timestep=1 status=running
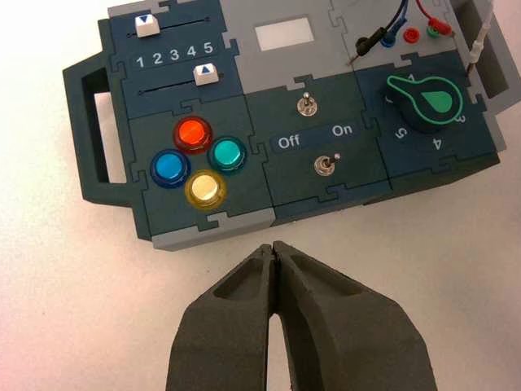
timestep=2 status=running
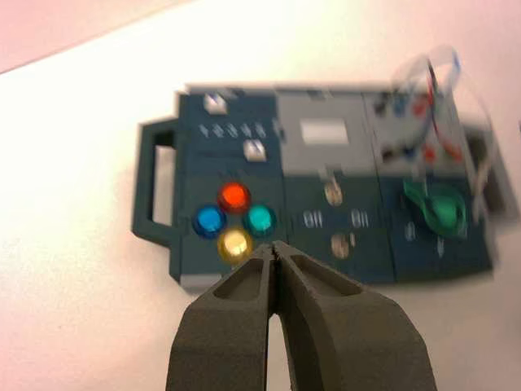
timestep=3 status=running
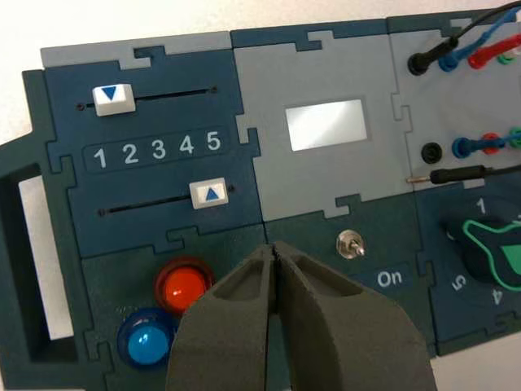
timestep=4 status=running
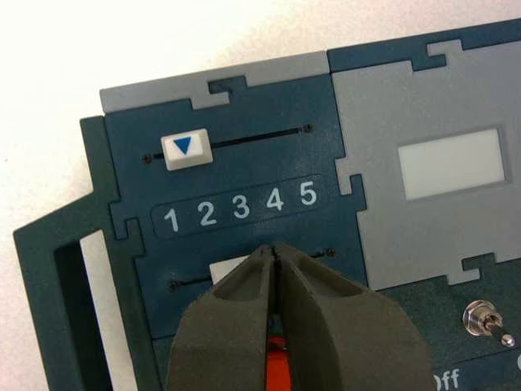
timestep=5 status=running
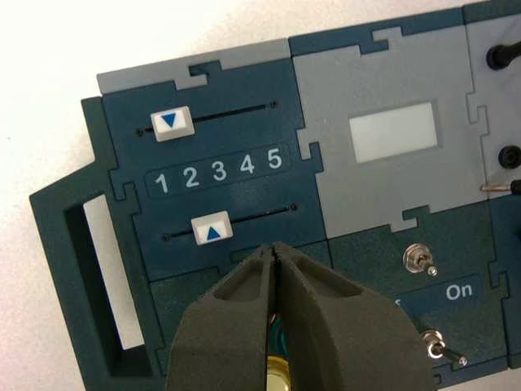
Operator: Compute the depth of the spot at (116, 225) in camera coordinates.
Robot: Depth: 177 millimetres.
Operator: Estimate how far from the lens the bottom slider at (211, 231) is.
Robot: 180 millimetres.
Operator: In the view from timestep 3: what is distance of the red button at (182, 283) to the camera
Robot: It's about 181 millimetres away.
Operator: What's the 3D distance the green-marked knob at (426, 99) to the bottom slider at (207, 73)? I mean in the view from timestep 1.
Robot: I get 177 millimetres.
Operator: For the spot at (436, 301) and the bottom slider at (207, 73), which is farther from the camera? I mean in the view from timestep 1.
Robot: The spot at (436, 301) is the farther one.
